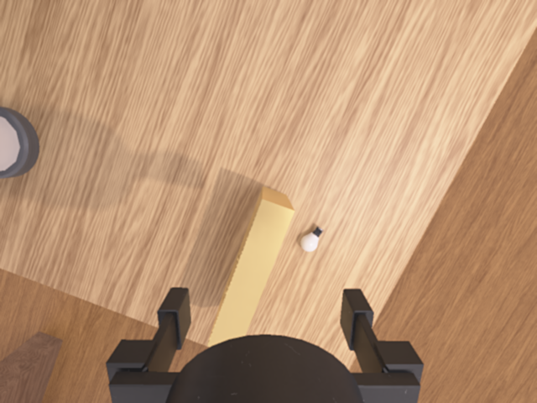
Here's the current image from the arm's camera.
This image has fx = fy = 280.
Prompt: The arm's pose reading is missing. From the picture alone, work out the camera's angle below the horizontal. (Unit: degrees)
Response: 80 deg

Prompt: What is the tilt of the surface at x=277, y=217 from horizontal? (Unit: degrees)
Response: 0 deg

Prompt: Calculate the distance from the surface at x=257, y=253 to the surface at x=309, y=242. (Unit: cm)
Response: 11 centimetres

